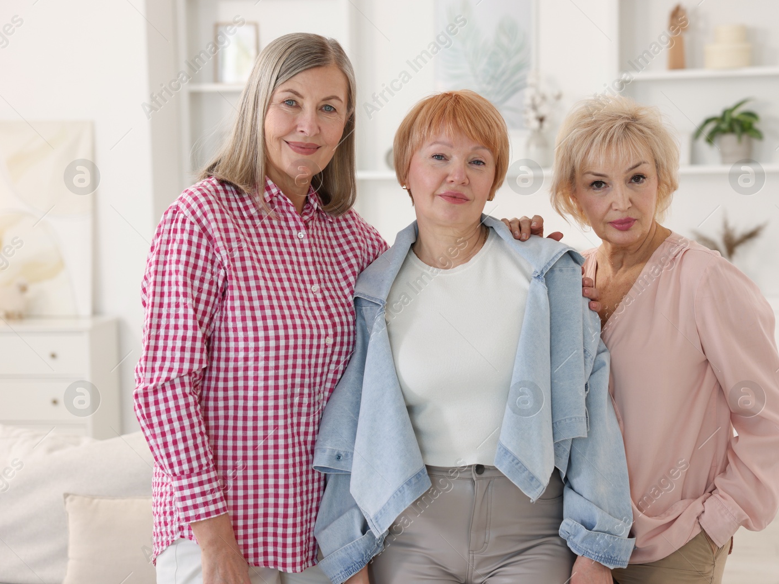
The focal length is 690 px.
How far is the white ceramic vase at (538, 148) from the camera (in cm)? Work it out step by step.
Edges: (541, 130), (541, 167)
True span ≈ 21.0 cm
Span in pixels = 167 − 130 = 37 px
Depth = focal length × true span / span in pixels = 690 × 21.0 / 37 = 391.6 cm
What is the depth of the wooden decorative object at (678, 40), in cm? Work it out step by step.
Edges: (679, 4), (677, 69)
True span ≈ 36.5 cm
Span in pixels = √((679 − 677)² + (69 − 4)²) = 65 px
Depth = focal length × true span / span in pixels = 690 × 36.5 / 65 = 387.5 cm
